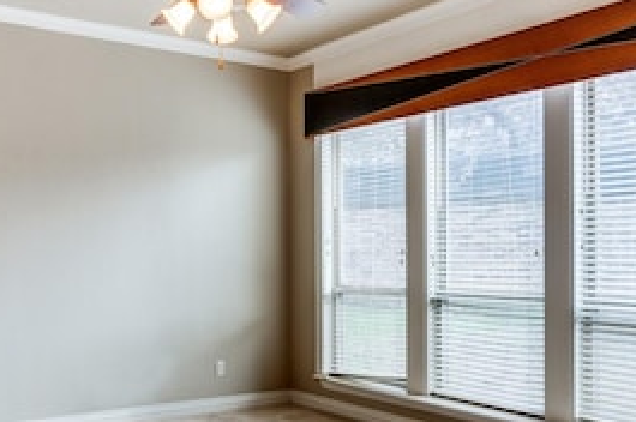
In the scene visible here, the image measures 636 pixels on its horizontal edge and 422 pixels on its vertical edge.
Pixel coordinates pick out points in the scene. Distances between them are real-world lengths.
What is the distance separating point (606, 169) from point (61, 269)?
3.52m

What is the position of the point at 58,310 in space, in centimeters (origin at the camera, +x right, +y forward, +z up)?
(-187, 495, -72)

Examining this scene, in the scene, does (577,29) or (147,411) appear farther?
(147,411)

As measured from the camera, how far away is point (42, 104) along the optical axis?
4948 millimetres

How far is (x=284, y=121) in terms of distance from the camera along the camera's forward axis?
6507 mm

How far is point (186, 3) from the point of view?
3.11 meters

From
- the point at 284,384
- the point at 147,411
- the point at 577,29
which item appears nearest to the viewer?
the point at 577,29

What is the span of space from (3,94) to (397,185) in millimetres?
2945

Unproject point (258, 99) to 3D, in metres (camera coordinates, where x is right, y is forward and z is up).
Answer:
(-0.55, 6.32, 0.96)

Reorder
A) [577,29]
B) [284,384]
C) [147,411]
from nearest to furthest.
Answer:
[577,29] → [147,411] → [284,384]

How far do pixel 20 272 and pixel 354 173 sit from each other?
274 cm

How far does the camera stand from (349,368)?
595 cm

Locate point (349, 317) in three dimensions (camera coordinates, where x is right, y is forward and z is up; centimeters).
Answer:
(21, 600, -87)

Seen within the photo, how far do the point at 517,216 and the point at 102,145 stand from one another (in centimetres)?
290

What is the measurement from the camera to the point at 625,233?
4488 mm

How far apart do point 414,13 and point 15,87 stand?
285cm

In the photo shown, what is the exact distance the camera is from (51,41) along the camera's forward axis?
16.5ft

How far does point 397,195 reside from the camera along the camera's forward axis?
565 cm

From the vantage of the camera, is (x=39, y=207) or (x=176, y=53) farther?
(x=176, y=53)

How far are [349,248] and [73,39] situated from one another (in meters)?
2.72

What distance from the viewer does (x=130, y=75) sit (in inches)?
216

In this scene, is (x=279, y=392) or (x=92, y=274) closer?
(x=92, y=274)

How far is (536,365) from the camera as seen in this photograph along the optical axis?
4839 mm
